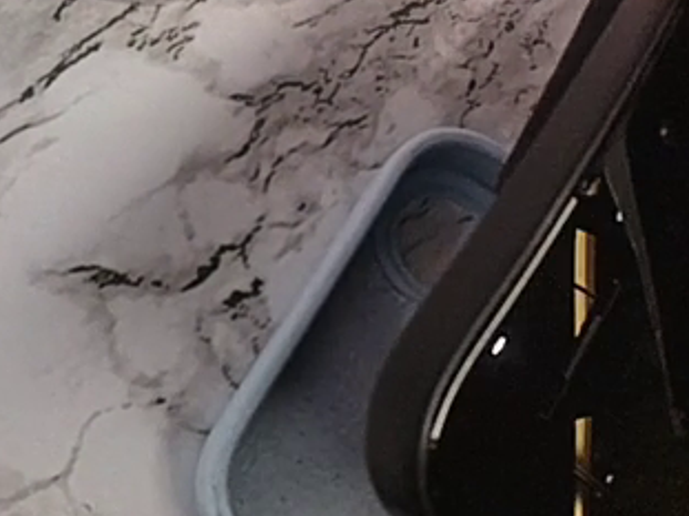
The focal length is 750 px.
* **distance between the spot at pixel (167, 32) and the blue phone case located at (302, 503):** 8 cm
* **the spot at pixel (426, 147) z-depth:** 13 cm
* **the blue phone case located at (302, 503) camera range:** 11 cm
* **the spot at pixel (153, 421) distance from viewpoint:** 10 cm
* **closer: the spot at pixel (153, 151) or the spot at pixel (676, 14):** the spot at pixel (676, 14)
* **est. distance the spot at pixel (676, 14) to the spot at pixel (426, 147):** 6 cm
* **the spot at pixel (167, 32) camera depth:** 12 cm
